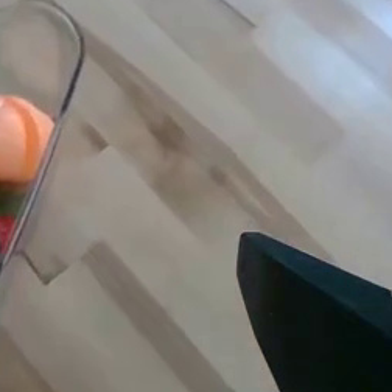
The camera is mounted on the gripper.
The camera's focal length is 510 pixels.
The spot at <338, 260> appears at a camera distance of 335 mm.
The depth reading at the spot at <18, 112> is 266 mm.
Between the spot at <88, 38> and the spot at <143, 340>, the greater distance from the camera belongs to the spot at <88, 38>.
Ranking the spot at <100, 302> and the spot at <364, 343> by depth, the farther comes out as the spot at <100, 302>.
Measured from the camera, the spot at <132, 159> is 323 mm away.
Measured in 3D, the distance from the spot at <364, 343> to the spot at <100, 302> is 228 mm.
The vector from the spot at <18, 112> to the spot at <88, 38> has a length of 104 mm.
